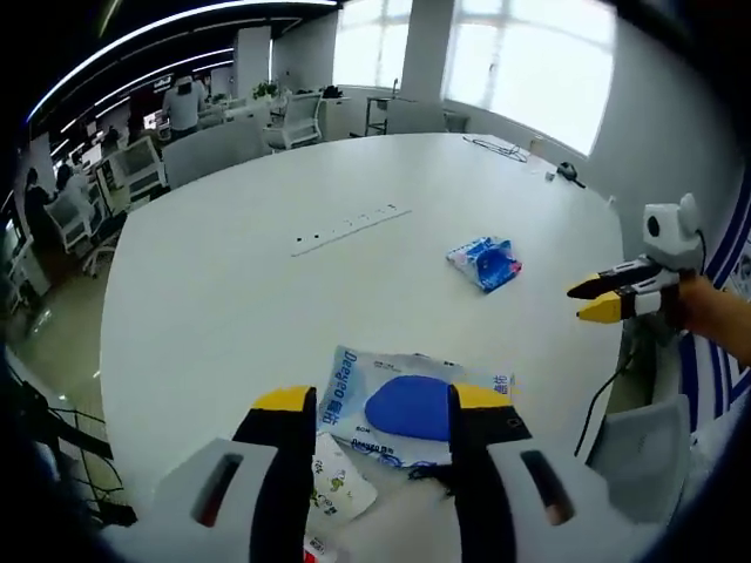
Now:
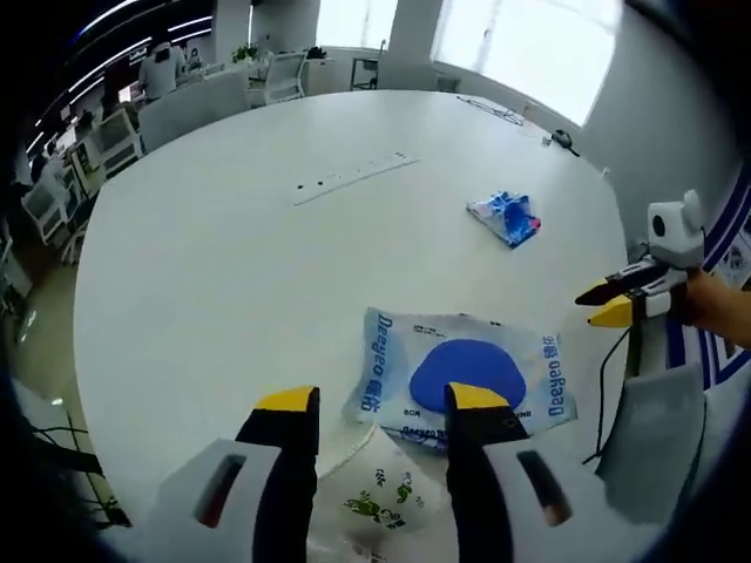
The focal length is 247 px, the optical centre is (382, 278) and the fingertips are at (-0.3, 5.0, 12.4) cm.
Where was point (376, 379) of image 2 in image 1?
[338, 400]
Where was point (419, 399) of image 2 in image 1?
[371, 419]
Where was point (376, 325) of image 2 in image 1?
[341, 359]
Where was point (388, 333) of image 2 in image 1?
[353, 366]
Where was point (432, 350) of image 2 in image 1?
[387, 382]
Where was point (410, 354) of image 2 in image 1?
[368, 384]
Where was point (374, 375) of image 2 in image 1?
[336, 397]
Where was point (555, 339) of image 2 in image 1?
[508, 379]
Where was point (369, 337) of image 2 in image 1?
[335, 367]
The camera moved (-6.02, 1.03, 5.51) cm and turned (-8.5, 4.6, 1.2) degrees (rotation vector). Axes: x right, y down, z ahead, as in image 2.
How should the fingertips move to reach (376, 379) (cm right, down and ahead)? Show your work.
In image 1: (338, 400)
Lens distortion: too large to triangulate
Estimated depth ≈ 19.3 cm
Right of the camera ≈ -0.5 cm
Down from the camera ≈ 8.4 cm
Offset = (right, down, depth) - fingertips = (-0.5, 8.4, 19.3) - (-0.3, 5.0, 12.4) = (-0.2, 3.4, 6.9) cm
Between the fingers? no
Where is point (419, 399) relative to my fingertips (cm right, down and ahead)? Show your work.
In image 1: (371, 419)
Lens distortion: too large to triangulate
Estimated depth ≈ 18.8 cm
Right of the camera ≈ 3.1 cm
Down from the camera ≈ 10.1 cm
Offset = (right, down, depth) - fingertips = (3.1, 10.1, 18.8) - (-0.3, 5.0, 12.4) = (3.4, 5.1, 6.4) cm
Between the fingers? no
